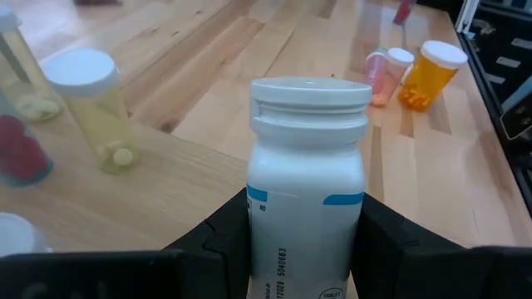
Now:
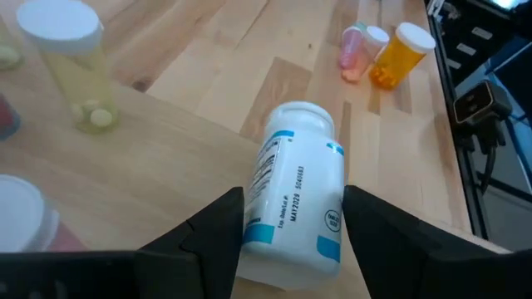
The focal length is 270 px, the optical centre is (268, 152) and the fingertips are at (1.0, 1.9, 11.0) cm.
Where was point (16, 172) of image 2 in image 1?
[40, 213]
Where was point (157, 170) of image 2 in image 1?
[173, 206]
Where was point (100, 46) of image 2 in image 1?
[120, 90]
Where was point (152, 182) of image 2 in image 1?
[167, 218]
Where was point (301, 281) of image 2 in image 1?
out of view
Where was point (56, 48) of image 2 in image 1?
[74, 93]
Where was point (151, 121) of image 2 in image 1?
[172, 159]
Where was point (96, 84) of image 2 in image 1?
[116, 125]
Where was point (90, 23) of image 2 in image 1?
[104, 68]
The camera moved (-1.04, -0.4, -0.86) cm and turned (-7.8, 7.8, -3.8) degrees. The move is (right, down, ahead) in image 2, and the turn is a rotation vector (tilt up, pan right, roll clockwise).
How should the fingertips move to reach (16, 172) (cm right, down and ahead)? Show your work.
Same point in image 1: (40, 213)
Lens distortion: small
With the camera's turn undone = (40, 213) rotated by (7.8, -7.8, 3.8) degrees = (-29, 163)
Shift in x = -29 - 16 = -45 px
Pixels from centre = -29 - 268 = -297 px
Depth = (focal length * move right - pixels from centre * move ahead) / shift = (270 * (-1.04) - (-297) * (-0.86)) / (-45) = (-280.8 - 255.42) / (-45) = -536.22 / (-45) = 11.9 cm
Right of the camera ≈ -11.3 cm
Down from the camera ≈ 0.9 cm
From the fingertips = (right, down, depth) - fingertips = (-11.3, 0.9, 11.9) - (1.0, 1.9, 11.0) = (-12.3, -1.0, 0.9) cm
Between the fingers? no
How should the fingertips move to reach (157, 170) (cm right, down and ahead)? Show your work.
Same point in image 1: (173, 206)
Lens distortion: small
With the camera's turn undone = (173, 206) rotated by (7.8, -7.8, 3.8) degrees = (129, 163)
Shift in x = 129 - 157 = -28 px
Pixels from centre = 129 - 268 = -139 px
Depth = (focal length * move right - pixels from centre * move ahead) / shift = (270 * (-1.04) - (-139) * (-0.86)) / (-28) = (-280.8 - 119.54) / (-28) = -400.34 / (-28) = 14.3 cm
Right of the camera = (x - centre x) * depth / focal length = (157 - 268) * 14.3 / 270 = -5.9 cm
Down from the camera = (y - centre y) * depth / focal length = (170 - 152) * 14.3 / 270 = 1.0 cm
From the fingertips = (right, down, depth) - fingertips = (-5.9, 1.0, 14.3) - (1.0, 1.9, 11.0) = (-6.9, -0.9, 3.3) cm
Between the fingers? no
